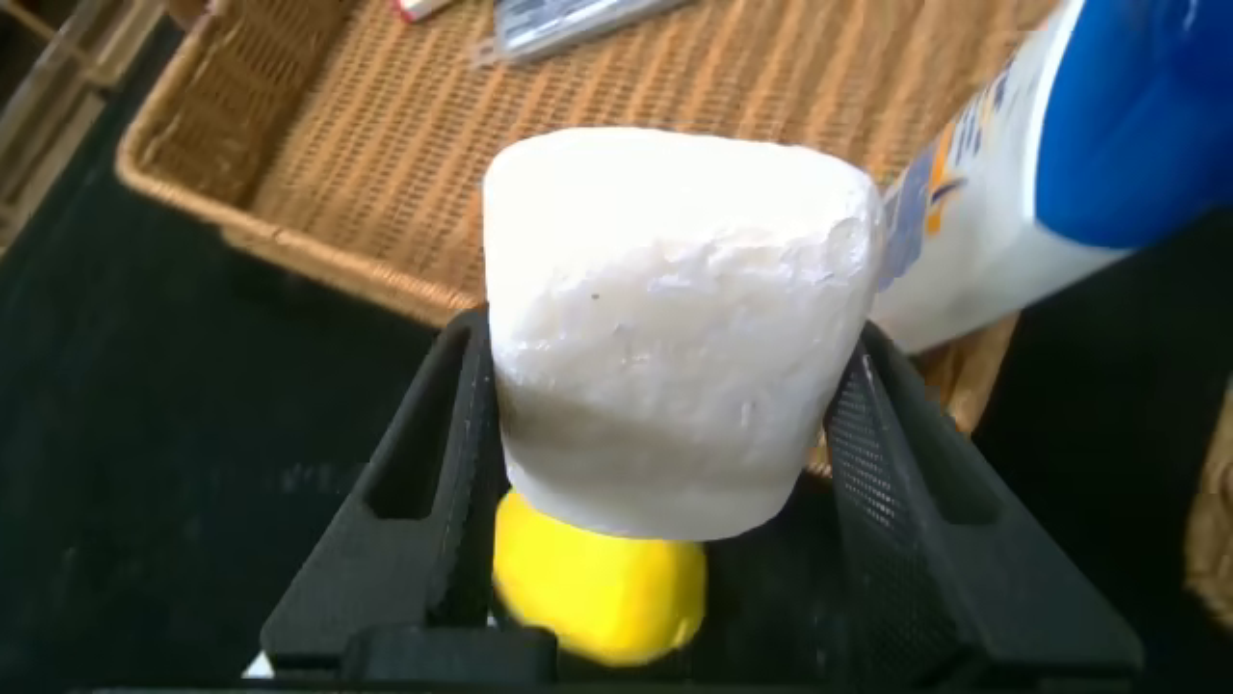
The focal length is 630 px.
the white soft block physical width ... 0.062 meters
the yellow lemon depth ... 0.200 meters
